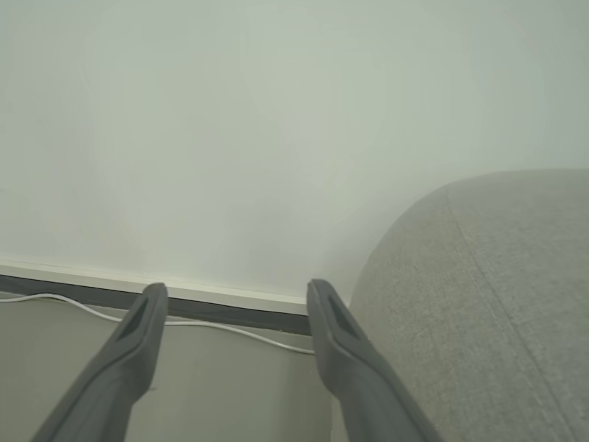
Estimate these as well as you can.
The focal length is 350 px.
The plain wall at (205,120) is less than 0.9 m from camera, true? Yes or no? yes
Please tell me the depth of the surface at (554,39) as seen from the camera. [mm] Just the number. 358
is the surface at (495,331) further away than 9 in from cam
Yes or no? no
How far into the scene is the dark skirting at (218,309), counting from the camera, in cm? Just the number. 55.7
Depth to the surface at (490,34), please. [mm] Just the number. 359
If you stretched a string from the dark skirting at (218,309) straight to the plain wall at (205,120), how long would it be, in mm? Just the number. 304
